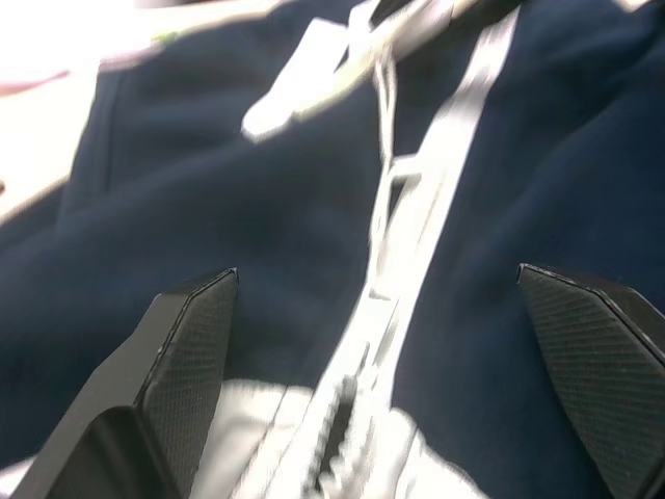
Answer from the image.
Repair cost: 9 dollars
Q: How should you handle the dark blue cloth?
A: Grip it gently and pull slowly so it doesn't snag or tear.
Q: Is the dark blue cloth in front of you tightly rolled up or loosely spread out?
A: Loosely spread out
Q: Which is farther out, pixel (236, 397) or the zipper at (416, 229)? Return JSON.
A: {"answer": "zipper at (416, 229)"}
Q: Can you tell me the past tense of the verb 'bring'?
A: Brought
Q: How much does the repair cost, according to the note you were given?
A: 9 dollars
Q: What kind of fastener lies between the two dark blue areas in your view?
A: Zipper
